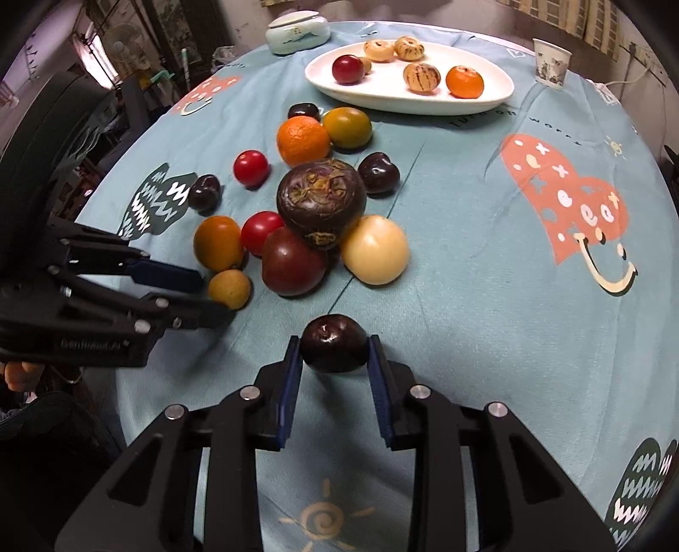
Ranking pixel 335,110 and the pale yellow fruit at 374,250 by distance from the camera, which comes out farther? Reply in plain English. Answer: Between pixel 335,110 and the pale yellow fruit at 374,250, the more distant from the lens is pixel 335,110.
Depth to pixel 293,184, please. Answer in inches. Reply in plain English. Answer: Looking through the camera, pixel 293,184 is about 4.8in away.
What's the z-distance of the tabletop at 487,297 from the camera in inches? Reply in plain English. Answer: The picture puts the tabletop at 487,297 at a depth of 5.4in.
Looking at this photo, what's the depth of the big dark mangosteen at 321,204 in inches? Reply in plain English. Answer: The estimated depth of the big dark mangosteen at 321,204 from the camera is 4.6in.
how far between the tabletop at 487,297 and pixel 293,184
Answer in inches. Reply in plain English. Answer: Going straight from the tabletop at 487,297 to pixel 293,184 covers 5.0in.
